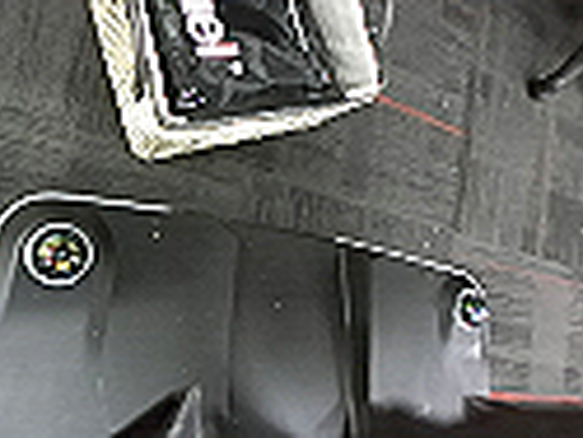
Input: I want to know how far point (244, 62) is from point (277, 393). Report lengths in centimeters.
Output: That's roughly 44 centimeters.
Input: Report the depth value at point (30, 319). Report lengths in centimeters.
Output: Point (30, 319) sits about 33 centimeters away.
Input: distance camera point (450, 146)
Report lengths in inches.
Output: It's 42 inches away.
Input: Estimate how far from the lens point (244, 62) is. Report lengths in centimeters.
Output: It's about 58 centimeters away.
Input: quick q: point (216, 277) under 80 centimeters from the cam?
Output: Yes.
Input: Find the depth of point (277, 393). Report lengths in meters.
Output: Looks like 0.48 meters.
